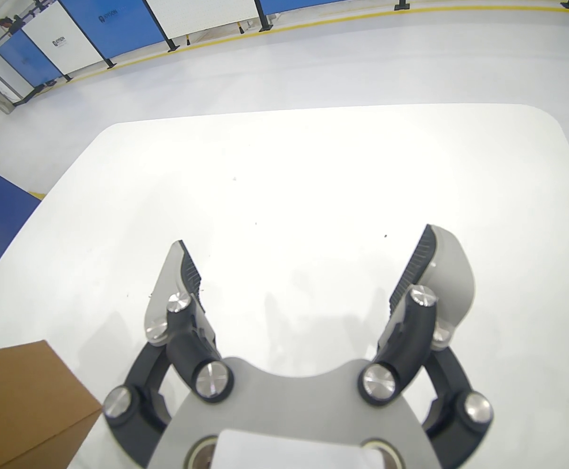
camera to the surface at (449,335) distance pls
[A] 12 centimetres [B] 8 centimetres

B

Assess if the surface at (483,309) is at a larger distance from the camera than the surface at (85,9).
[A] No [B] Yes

A

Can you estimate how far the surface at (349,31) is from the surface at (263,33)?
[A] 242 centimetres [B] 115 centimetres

B

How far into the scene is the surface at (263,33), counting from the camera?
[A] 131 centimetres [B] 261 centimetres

B

